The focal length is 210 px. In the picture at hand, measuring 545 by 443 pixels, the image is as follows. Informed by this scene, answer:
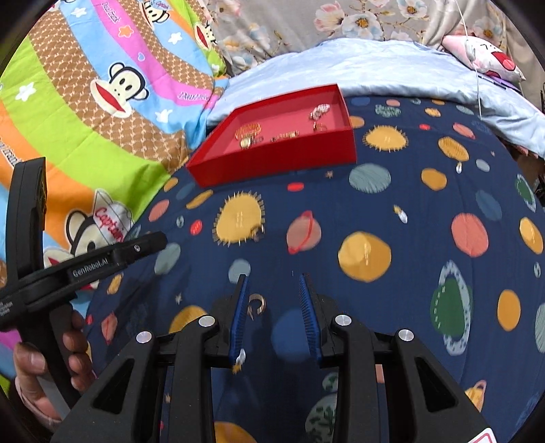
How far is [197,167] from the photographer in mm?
289

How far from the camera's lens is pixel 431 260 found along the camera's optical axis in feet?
0.46

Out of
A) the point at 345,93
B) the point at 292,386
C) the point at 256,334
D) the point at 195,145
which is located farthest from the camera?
the point at 195,145

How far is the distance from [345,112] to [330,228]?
0.587 ft

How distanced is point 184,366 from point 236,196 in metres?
0.23

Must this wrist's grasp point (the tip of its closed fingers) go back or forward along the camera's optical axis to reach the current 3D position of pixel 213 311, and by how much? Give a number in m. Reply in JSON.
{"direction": "back", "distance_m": 0.045}

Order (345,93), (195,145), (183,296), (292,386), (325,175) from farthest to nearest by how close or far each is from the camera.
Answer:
(195,145) > (345,93) > (325,175) > (183,296) > (292,386)

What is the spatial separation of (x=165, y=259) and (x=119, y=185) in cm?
22.0

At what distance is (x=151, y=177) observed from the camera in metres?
0.40

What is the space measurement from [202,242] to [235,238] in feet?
0.15

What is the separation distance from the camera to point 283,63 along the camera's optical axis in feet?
2.59

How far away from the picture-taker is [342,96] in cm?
27.9

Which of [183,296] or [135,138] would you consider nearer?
[183,296]

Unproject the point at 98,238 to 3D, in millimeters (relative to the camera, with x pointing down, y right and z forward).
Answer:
(18, -338, 304)

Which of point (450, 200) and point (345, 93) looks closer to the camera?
point (450, 200)

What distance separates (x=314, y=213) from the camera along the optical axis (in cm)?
21.5

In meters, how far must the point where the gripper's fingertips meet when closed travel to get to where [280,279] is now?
0.06

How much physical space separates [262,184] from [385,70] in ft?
1.74

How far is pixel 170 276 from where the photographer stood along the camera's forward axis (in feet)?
0.75

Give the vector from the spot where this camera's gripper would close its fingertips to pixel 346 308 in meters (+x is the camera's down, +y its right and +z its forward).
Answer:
(0.024, 0.055, 0.018)

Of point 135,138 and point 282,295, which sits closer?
point 282,295

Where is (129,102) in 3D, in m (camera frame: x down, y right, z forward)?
(-0.364, -0.414, 0.415)

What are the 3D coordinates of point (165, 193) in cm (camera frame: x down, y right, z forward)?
(-7.1, -21.4, 37.7)

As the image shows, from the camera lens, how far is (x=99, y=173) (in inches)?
12.17

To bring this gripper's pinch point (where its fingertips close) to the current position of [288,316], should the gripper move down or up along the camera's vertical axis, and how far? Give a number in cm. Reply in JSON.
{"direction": "down", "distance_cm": 3.3}

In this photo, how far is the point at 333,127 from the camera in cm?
31.7

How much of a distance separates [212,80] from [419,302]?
884 mm
